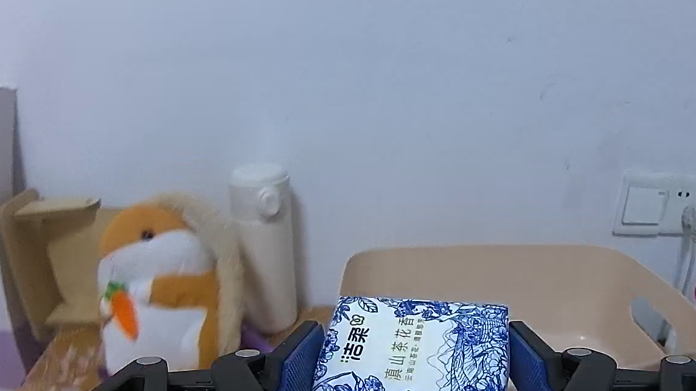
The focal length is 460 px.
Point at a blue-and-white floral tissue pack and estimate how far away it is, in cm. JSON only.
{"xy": [420, 366], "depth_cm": 12.4}
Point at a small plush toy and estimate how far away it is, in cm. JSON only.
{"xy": [170, 275], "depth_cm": 33.9}
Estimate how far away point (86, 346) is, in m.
0.405
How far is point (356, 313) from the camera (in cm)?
13.7
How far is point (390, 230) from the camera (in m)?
0.531
